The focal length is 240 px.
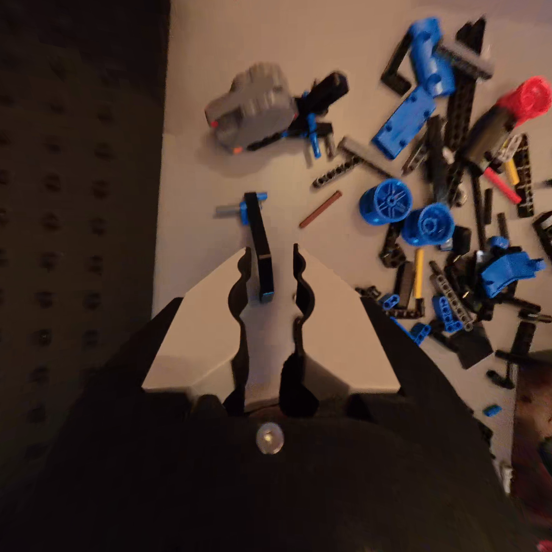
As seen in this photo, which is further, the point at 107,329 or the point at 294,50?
the point at 294,50

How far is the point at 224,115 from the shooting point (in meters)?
0.136

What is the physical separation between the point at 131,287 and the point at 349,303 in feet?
0.412

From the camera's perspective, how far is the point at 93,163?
13.3cm

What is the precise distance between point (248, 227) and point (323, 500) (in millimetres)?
151

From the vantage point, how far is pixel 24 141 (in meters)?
0.126

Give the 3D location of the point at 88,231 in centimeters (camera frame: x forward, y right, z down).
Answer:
(13.4, -10.6, -2.6)

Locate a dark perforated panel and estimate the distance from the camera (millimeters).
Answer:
(64, 202), 131 millimeters

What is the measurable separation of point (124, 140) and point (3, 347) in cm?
13.2

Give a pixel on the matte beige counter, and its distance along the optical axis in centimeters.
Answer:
(265, 26), 16.7 centimeters

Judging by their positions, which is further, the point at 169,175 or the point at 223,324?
the point at 169,175

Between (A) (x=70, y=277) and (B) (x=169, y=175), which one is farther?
(B) (x=169, y=175)

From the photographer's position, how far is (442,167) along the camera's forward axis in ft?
0.593

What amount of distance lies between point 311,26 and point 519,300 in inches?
10.86

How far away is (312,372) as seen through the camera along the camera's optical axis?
0.235 feet

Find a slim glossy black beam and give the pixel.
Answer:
(260,249)

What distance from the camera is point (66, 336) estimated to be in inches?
5.27

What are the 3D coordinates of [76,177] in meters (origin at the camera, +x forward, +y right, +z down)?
(0.132, -0.112, -0.055)

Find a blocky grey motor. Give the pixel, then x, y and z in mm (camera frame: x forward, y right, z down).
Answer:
[252, 105], at (126, -13, -91)

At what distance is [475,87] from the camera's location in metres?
0.202

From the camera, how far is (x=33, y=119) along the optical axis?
0.126 metres
